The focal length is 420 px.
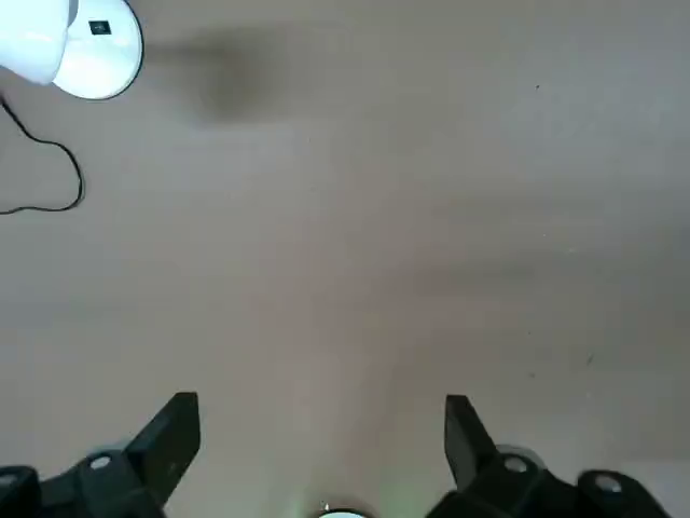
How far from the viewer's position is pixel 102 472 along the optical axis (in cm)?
9.3

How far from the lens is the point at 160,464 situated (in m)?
0.11

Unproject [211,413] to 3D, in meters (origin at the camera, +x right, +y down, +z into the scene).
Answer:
(-0.214, 0.236, 0.660)

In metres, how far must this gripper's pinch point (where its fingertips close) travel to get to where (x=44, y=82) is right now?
0.32

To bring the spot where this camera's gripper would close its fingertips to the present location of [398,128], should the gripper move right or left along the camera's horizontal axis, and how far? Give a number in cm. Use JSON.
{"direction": "right", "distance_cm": 7.6}

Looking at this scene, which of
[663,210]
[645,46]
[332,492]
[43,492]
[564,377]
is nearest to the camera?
[43,492]

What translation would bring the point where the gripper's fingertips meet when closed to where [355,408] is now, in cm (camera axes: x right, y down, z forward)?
(2.1, 17.2, 49.3)

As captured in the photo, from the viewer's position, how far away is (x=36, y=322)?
63.4 cm

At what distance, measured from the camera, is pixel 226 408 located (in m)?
0.66

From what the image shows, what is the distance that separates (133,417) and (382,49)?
0.66 m

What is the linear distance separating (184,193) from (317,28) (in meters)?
0.28

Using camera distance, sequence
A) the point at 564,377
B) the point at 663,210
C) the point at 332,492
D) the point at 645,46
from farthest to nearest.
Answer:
the point at 332,492 > the point at 564,377 > the point at 663,210 > the point at 645,46

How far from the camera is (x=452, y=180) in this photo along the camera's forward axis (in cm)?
56.4

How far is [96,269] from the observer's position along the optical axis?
0.61m

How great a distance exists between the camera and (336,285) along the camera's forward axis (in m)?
0.60

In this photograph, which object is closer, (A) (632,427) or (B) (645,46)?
(B) (645,46)

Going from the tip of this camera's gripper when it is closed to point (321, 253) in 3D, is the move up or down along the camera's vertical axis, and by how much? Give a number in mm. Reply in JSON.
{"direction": "up", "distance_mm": 67}

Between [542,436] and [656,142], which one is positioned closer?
[656,142]

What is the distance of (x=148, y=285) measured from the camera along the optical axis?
614 millimetres

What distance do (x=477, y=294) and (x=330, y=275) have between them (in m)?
0.21

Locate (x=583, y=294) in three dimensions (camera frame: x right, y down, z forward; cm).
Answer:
(33.7, 4.2, 59.2)

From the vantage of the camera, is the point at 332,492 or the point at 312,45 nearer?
the point at 312,45

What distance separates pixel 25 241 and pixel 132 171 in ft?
0.65

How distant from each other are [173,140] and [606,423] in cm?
76.2

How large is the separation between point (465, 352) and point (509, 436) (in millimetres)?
162

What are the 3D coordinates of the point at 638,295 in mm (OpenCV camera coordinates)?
(414, 43, 589)

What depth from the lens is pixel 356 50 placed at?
53.0 centimetres
